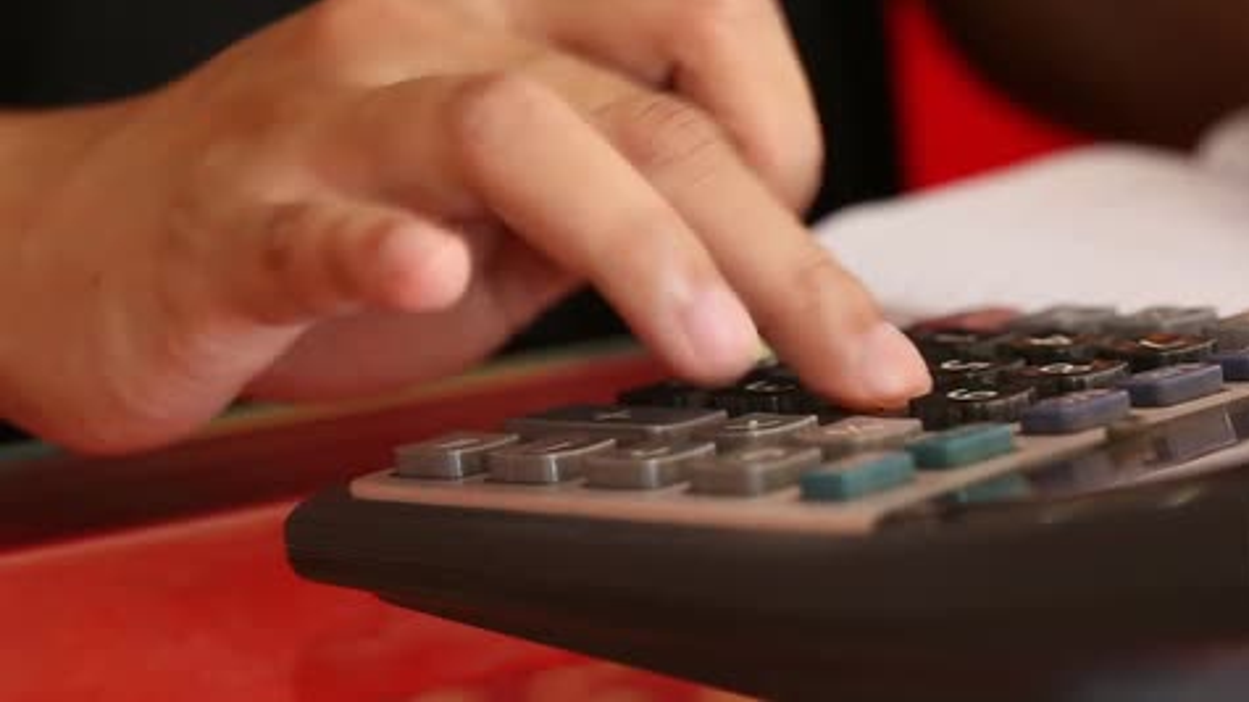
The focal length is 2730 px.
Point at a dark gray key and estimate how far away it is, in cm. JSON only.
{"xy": [619, 421], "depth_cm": 36.9}
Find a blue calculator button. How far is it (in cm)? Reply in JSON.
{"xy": [858, 477], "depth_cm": 31.2}
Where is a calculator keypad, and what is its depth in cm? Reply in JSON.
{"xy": [937, 440], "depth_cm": 32.5}
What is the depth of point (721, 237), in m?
0.389
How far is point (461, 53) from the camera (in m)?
0.436
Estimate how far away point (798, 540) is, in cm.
30.2
